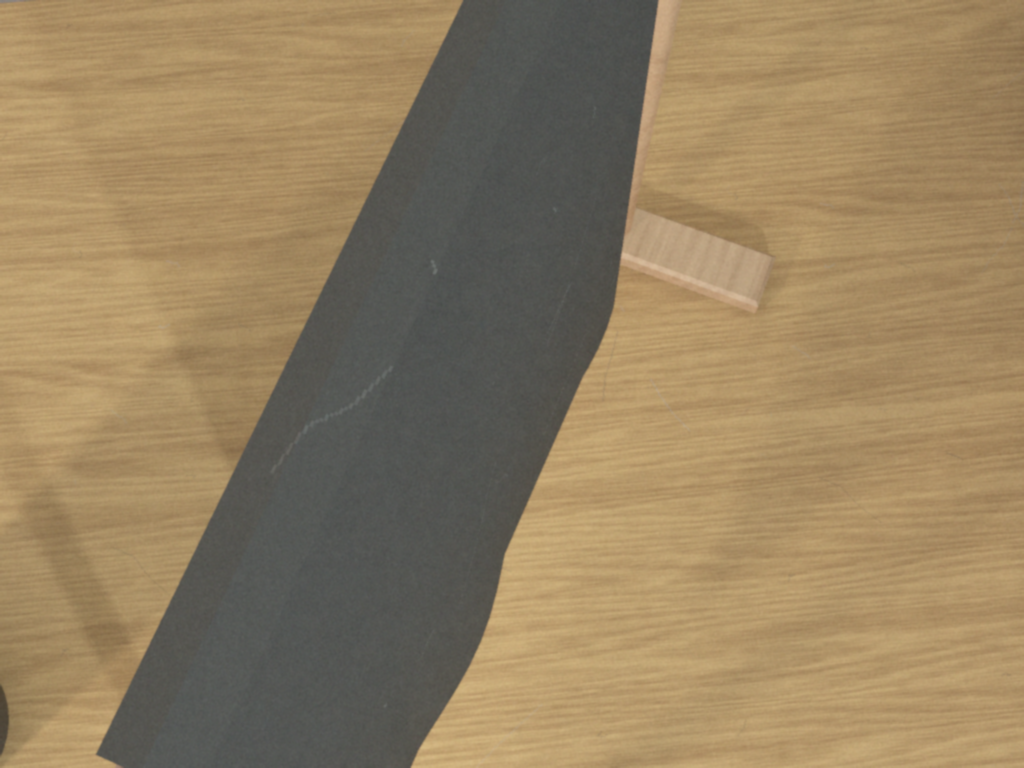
Comparing how far the spot at pixel (256, 427) and the spot at pixel (980, 613) are from the camera, the nearer is the spot at pixel (256, 427).
Measured from the camera, the spot at pixel (463, 707) is 60.8 cm away.
The picture puts the spot at pixel (762, 283) at a depth of 66.9 cm.
In camera coordinates, the spot at pixel (96, 345) has a depth of 66.5 cm.
The camera sees the spot at pixel (849, 357) at a depth of 66.9 cm.
From the lens, the spot at pixel (247, 96) is about 71.4 cm away.
Going straight from the spot at pixel (247, 96) to the spot at pixel (980, 613) covers 45.5 cm.
